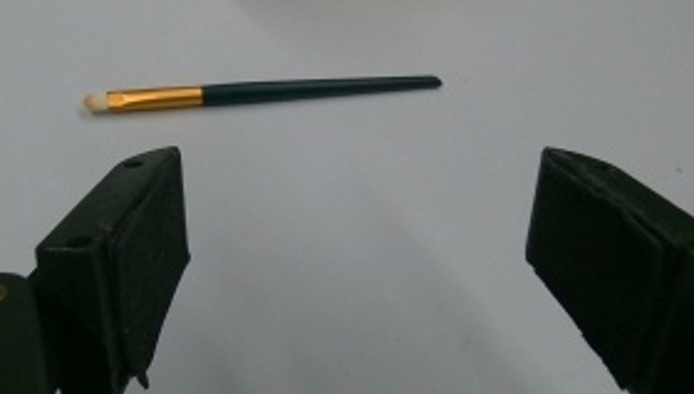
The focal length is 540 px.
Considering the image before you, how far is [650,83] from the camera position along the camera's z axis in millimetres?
294

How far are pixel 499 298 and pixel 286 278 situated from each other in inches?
3.05

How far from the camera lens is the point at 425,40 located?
10.50 inches

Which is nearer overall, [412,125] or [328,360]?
[328,360]

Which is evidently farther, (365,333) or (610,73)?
(610,73)

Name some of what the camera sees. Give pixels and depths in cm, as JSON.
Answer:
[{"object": "brush", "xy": [266, 92], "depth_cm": 21.7}]

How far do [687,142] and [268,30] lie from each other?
21.3cm

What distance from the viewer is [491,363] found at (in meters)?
0.19

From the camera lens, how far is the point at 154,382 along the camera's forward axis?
0.16 m

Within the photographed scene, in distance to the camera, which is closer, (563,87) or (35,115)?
(35,115)

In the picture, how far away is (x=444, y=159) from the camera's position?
22.8cm

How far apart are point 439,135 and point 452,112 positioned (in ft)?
0.05

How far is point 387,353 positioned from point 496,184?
89 mm

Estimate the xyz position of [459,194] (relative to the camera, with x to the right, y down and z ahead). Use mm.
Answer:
(45, -1, 221)

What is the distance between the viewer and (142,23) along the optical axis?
0.745ft

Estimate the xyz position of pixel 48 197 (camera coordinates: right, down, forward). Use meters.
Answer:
(-0.101, 0.000, 0.176)

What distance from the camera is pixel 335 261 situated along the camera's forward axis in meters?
0.19

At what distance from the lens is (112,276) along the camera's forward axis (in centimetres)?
6.9
